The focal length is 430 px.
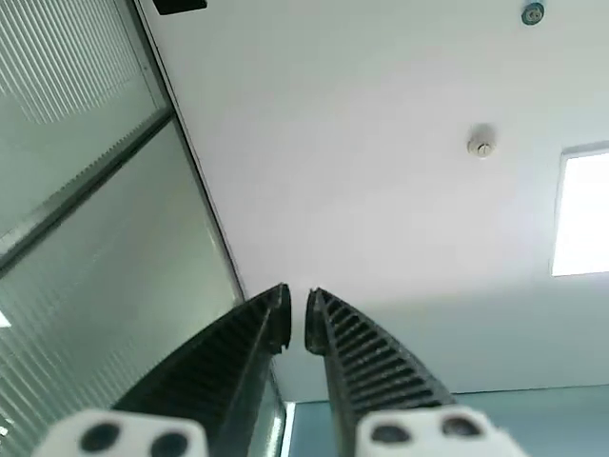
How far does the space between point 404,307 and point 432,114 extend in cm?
64.6

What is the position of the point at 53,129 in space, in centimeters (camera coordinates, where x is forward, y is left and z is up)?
(73.9, 44.7, 17.1)

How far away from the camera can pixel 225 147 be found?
115.4 cm

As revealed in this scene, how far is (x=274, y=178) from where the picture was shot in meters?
1.192

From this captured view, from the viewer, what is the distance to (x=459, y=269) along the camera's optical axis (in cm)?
131.7

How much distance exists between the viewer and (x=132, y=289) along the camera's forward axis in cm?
91.0

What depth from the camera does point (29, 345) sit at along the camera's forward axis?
2.172ft

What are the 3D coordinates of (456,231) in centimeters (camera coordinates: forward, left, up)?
(124.4, -41.1, -0.9)

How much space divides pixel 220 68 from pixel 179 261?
0.489 meters

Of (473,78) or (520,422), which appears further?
(520,422)

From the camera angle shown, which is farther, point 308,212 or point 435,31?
point 308,212

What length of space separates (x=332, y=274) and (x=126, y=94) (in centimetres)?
76.4

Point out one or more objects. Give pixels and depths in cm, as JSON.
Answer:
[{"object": "ceiling", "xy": [381, 144], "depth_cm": 111.6}]

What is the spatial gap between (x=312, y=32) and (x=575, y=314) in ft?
3.874

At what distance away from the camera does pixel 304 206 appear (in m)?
1.231

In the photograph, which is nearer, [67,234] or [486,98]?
[67,234]

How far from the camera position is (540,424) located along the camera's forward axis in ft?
5.098

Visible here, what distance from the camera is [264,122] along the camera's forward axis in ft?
3.637
